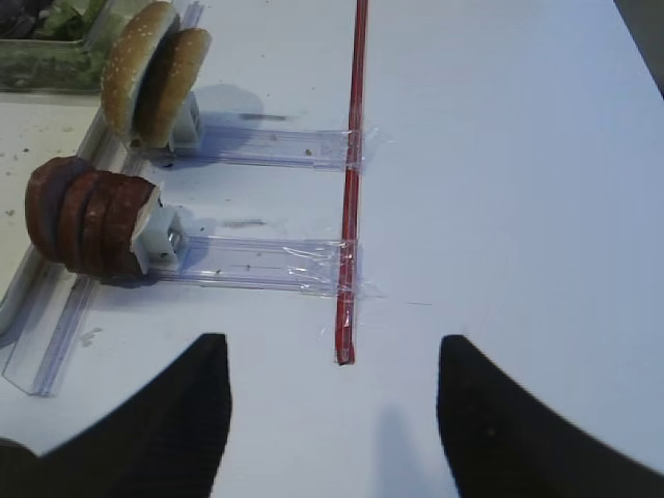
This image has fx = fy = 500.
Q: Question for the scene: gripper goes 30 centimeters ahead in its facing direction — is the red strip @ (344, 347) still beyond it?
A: No.
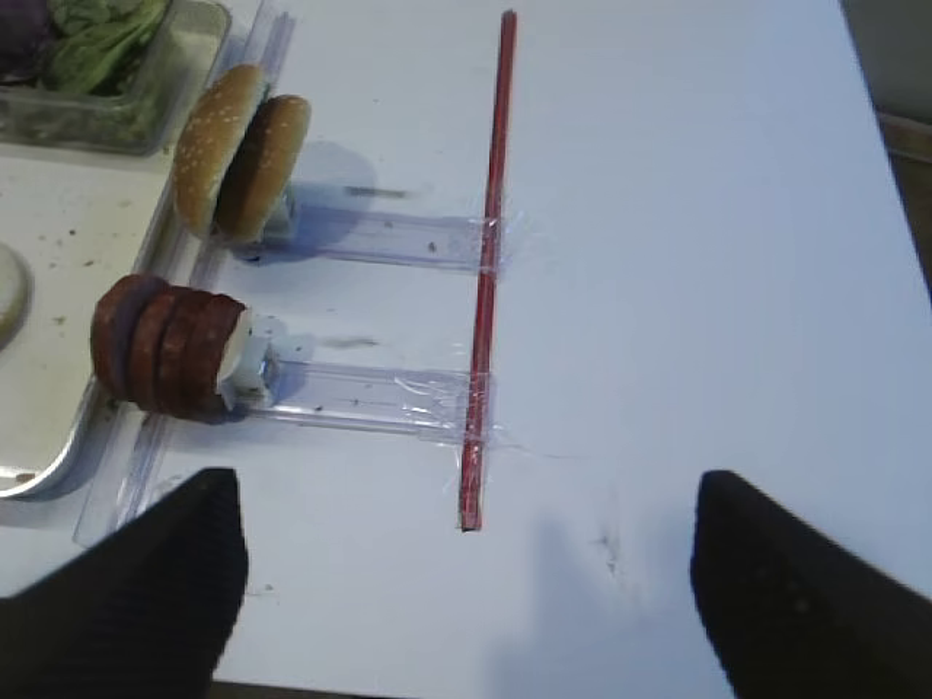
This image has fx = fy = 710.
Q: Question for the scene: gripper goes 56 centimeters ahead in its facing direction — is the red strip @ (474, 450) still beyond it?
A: No.
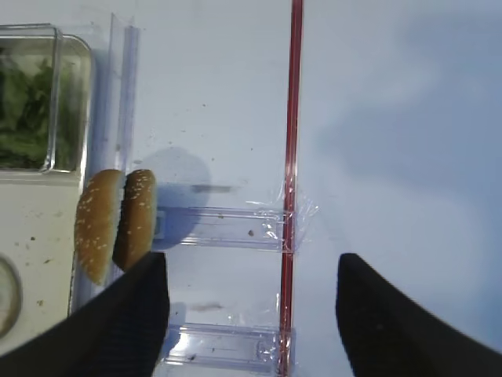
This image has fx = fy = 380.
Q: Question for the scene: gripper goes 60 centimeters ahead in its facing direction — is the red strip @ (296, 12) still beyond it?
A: No.
